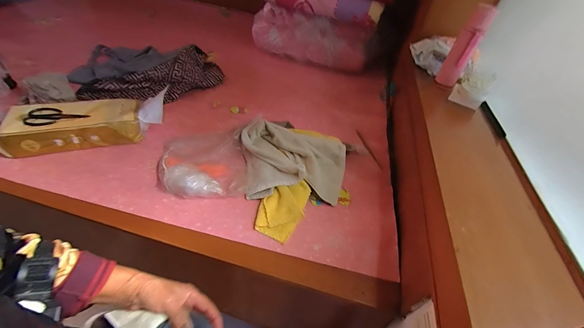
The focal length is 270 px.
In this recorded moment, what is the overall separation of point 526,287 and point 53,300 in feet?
2.208

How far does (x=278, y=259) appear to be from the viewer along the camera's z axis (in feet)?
2.198

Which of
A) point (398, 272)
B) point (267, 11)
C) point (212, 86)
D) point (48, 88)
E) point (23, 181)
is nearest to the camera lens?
point (398, 272)

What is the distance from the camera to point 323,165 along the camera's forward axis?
0.852 m

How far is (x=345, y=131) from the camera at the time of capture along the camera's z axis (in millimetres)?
1097

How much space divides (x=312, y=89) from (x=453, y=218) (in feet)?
3.049

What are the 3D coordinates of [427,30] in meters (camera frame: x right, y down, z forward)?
(0.549, -0.543, 1.079)

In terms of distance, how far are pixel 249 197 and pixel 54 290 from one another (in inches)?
18.48

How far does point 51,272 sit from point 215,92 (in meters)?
0.936

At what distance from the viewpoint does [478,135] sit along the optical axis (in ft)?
2.473

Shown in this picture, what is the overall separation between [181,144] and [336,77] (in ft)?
2.855

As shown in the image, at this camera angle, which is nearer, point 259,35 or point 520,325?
point 520,325

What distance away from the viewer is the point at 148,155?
0.861 metres

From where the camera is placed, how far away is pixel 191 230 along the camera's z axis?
69.0cm

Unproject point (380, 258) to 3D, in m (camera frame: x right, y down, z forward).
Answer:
(0.231, 0.247, 0.689)

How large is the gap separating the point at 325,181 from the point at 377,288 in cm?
32.5

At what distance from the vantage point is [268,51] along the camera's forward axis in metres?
1.448

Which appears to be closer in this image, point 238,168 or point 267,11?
point 238,168

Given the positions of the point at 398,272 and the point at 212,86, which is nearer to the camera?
the point at 398,272

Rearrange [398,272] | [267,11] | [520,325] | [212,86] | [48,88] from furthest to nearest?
[267,11], [212,86], [48,88], [398,272], [520,325]

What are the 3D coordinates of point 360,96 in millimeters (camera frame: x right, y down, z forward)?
(327, -322, 1261)

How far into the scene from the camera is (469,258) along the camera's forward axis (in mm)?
460

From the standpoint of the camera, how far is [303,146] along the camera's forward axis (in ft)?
2.790
